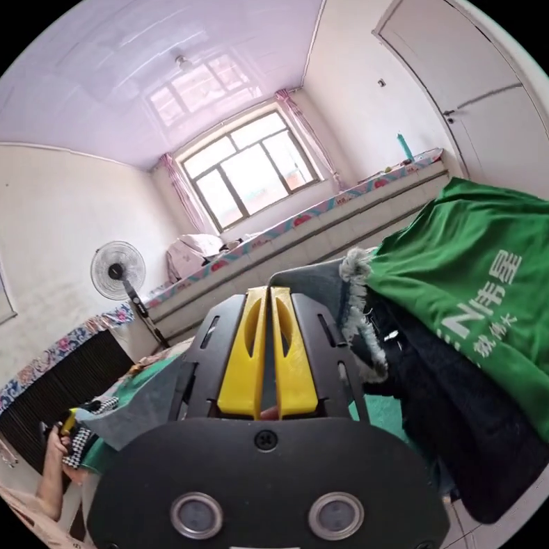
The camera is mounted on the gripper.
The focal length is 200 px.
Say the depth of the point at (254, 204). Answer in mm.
3718 mm
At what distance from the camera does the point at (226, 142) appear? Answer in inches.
133.8 in
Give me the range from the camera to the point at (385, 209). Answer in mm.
1528 mm
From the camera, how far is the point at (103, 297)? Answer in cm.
136.6 cm
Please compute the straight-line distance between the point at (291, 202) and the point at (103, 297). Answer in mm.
3277 mm
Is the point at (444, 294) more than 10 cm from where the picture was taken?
yes
